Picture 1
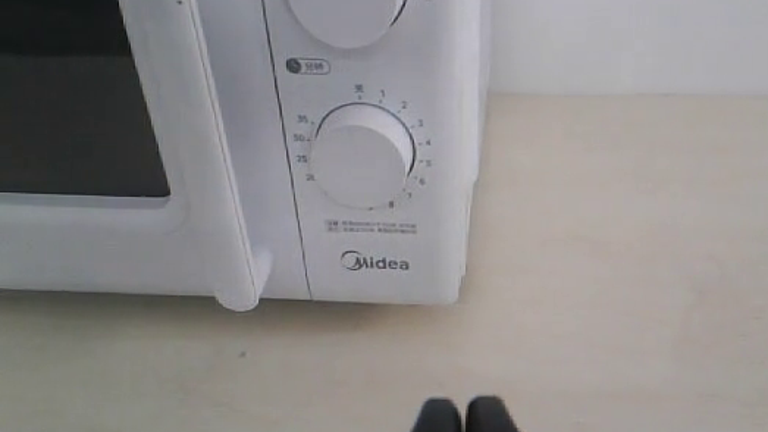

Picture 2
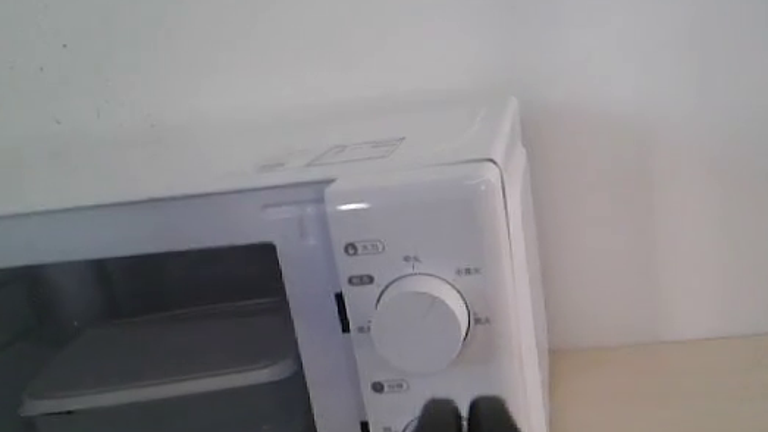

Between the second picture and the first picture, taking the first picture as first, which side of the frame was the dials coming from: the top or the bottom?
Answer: The top
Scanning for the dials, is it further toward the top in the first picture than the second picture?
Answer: Yes
